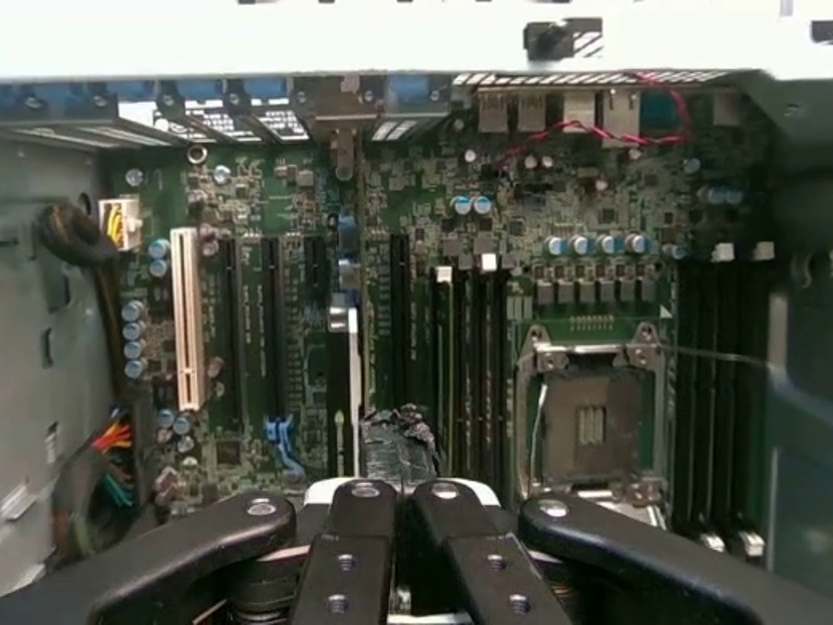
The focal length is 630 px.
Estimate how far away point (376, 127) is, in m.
0.231
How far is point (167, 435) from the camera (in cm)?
30.4
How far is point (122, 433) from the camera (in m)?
0.282
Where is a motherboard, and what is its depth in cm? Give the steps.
Location: (445, 301)
Edge pixels: (123, 308), (678, 290)
Apparent span = √((678 − 123)² + (308 − 290)²) = 555 px
Actual span ≈ 27.2 cm
Distance from the camera = focal length × actual span ÷ apparent span = 630 × 27.2 ÷ 555 = 30.9 cm
